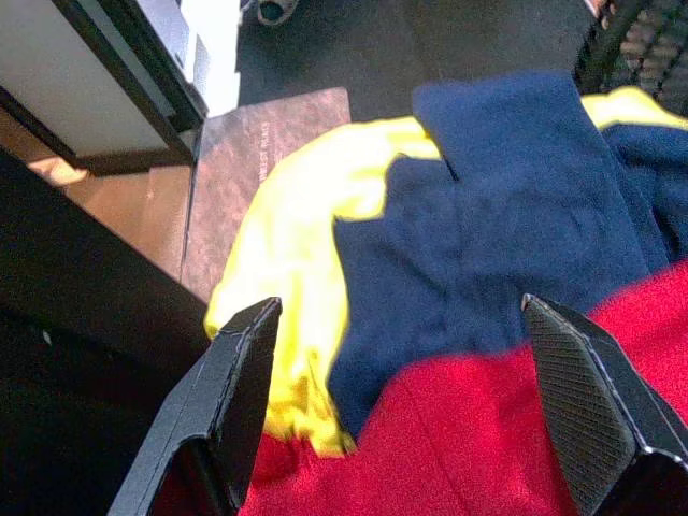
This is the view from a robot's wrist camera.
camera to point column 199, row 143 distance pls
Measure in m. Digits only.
0.985
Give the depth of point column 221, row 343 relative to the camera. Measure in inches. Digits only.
3.4
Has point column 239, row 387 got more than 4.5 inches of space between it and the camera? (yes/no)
No
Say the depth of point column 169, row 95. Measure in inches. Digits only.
36.6
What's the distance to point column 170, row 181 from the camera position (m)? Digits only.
0.954
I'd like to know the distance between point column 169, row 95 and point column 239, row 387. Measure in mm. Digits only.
996
